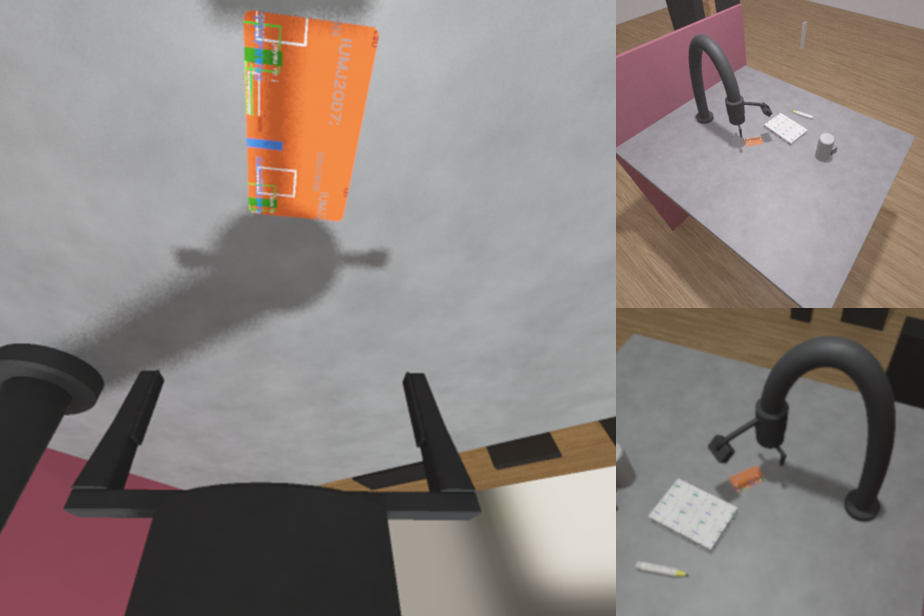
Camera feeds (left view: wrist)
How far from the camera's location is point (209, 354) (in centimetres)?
28.1

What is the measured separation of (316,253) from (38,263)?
181 mm

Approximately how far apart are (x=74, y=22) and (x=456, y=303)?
0.254m

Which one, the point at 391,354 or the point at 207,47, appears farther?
the point at 391,354

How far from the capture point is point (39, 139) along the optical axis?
0.522ft

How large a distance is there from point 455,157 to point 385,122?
4.2 cm

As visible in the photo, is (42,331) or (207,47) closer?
(207,47)

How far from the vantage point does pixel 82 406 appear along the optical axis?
0.305m

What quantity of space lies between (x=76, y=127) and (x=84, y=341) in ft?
0.581

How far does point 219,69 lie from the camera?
139 mm

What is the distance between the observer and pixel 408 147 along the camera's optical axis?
0.162 m

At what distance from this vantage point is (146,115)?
5.98 inches

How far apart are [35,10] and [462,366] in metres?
0.342

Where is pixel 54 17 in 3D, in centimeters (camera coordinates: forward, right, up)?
(12.8, -9.8, 11.3)

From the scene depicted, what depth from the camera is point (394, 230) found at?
19.5 cm

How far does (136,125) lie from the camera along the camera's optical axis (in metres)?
0.155

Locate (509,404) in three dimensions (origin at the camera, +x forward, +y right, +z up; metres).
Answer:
(0.343, 0.214, -0.102)

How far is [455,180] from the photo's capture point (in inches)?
6.83

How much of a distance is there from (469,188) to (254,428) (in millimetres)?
331

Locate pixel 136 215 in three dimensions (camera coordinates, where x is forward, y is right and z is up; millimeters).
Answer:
(188, -98, 53)
